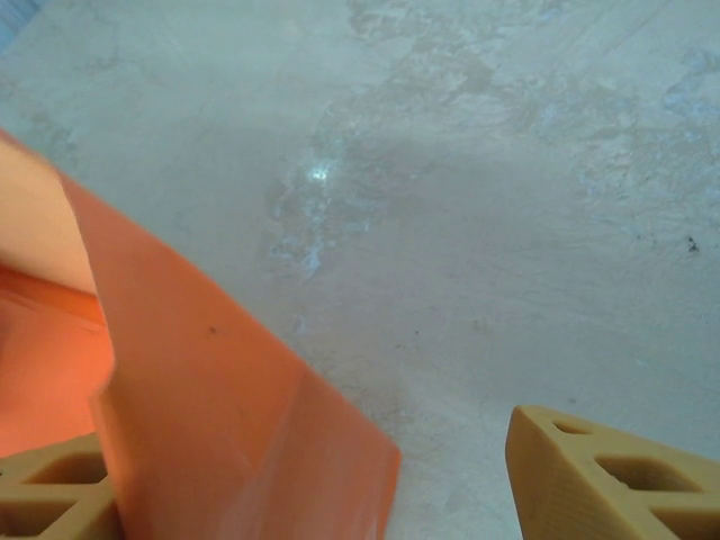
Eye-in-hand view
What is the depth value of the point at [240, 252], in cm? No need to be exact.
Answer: Its depth is about 31 cm.
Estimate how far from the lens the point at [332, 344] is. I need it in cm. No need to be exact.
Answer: I'd say 26 cm.
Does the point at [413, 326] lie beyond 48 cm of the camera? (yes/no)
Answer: no
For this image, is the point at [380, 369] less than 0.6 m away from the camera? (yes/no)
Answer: yes
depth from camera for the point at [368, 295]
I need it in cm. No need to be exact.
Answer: Depth: 27 cm.
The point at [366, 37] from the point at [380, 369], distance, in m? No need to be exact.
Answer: About 0.28 m apart.
